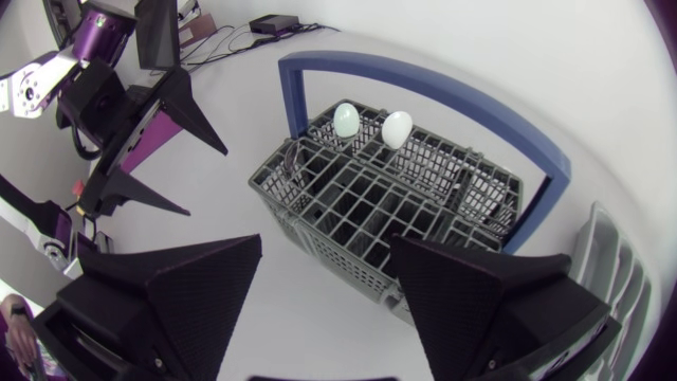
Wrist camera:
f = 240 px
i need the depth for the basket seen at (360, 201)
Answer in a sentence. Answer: The basket seen at (360, 201) appears at a camera distance of 17.9 centimeters.
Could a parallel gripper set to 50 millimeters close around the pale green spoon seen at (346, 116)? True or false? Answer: true
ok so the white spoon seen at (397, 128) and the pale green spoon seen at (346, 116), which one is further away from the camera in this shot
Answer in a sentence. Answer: Between the white spoon seen at (397, 128) and the pale green spoon seen at (346, 116), the more distant from the lens is the pale green spoon.
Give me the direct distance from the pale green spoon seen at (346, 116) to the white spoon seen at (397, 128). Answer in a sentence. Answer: A straight line from the pale green spoon seen at (346, 116) to the white spoon seen at (397, 128) would be 5.0 centimeters long.
